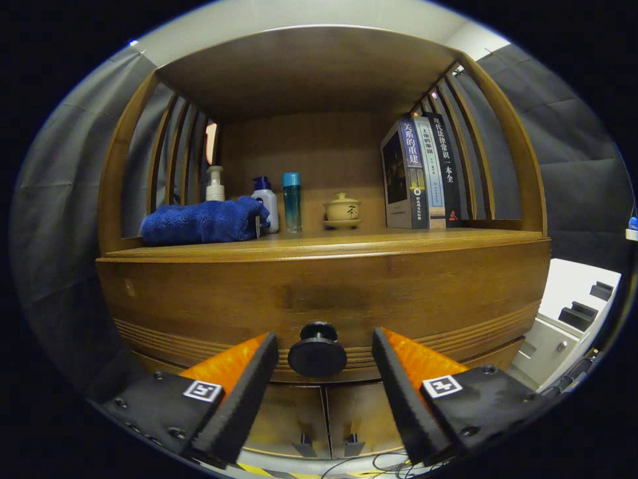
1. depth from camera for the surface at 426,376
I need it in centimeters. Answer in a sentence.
Looking through the camera, the surface at 426,376 is about 7 centimeters away.
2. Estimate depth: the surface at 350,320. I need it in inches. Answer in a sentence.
In camera coordinates, the surface at 350,320 has a depth of 6 inches.
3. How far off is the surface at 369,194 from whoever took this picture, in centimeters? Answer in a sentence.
The surface at 369,194 has a depth from the camera of 52 centimeters.
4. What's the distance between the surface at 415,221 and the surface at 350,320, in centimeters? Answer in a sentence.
As the crow flies, the surface at 415,221 to the surface at 350,320 is 25 centimeters.
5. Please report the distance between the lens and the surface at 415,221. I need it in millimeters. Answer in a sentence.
The distance between the lens and the surface at 415,221 is 341 millimeters.
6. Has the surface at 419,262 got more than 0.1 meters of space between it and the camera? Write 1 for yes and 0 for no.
1
